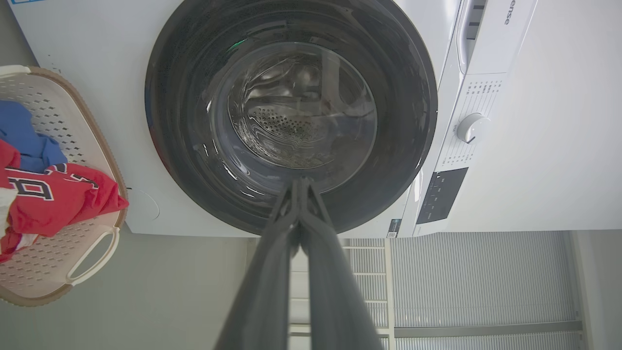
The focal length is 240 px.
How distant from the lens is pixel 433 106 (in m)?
0.383

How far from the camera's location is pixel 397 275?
225.5cm

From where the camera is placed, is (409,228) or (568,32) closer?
(568,32)

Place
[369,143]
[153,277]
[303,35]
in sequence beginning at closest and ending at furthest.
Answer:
[303,35], [369,143], [153,277]

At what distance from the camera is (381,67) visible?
14.58 inches

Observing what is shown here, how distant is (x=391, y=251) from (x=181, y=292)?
1.896m

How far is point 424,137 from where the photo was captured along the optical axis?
40.9cm

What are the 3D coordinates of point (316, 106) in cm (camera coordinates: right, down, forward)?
(1.4, -12.2, 46.4)

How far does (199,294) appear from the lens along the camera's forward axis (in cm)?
105.9

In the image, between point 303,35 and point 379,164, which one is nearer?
point 303,35

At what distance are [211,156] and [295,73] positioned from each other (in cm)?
22.5

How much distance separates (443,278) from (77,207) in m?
2.635

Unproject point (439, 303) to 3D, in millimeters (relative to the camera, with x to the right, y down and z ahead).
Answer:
(1208, 1244, 2164)

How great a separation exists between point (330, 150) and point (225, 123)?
0.221 metres

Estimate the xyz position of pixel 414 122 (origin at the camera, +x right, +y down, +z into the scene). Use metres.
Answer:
(0.179, -0.078, 0.401)

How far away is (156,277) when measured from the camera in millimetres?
776

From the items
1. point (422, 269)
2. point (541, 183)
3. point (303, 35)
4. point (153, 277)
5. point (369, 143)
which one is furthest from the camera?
point (422, 269)

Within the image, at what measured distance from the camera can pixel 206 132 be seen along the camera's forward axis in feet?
1.480

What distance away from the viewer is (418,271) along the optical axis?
2.240 m

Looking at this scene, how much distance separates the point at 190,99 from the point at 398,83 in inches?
13.56

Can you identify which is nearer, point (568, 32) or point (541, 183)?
point (568, 32)

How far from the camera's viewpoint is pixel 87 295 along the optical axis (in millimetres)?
531

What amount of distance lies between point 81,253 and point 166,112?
28.3cm
